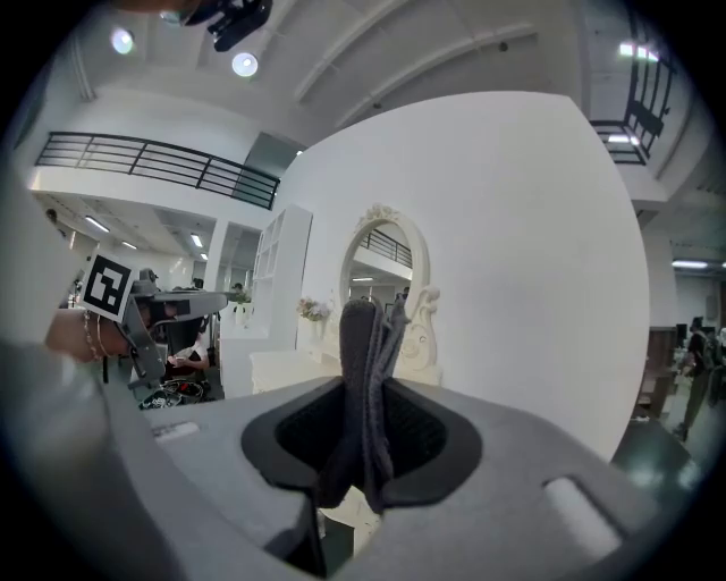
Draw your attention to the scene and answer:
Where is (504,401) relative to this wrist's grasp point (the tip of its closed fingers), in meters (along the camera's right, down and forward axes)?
(0.424, 0.278, 0.266)

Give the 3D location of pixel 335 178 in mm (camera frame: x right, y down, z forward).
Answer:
(-249, -948, 1290)

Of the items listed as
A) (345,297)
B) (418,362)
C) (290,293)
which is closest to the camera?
(418,362)

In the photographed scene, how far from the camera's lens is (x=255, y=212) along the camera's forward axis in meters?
2.932

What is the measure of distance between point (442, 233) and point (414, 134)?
0.678 metres

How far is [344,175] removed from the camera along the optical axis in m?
1.191

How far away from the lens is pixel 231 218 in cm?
261.0

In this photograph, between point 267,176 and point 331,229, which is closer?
point 331,229

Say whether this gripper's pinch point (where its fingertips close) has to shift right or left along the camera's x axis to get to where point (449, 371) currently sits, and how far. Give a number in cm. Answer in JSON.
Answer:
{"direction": "right", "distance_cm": 29.3}

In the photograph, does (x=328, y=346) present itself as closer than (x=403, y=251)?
No

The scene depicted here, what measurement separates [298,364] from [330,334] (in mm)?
260

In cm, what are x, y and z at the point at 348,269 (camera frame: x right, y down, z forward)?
(-9.4, -12.4, 100.6)

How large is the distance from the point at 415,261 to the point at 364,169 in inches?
31.85

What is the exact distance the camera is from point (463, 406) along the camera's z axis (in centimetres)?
6.1

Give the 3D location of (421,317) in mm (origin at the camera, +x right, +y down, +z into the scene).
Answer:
(209, 99, 607)

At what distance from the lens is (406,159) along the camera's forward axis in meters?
0.762

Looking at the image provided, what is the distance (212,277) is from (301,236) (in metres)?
2.293

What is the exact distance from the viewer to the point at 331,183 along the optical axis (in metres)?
1.320

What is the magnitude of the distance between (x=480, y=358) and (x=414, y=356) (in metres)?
0.232

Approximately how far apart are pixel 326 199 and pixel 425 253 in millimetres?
1105

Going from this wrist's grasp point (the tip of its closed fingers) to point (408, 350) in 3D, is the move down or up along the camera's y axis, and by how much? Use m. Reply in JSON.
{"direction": "down", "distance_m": 0.174}

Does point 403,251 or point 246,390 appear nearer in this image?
point 403,251

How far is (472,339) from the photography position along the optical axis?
0.477 meters

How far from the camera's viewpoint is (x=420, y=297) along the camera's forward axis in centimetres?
61.7

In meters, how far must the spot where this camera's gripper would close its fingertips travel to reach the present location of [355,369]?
0.011

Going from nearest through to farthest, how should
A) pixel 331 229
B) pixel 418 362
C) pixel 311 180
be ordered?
1. pixel 418 362
2. pixel 331 229
3. pixel 311 180

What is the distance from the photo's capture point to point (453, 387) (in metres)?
0.491
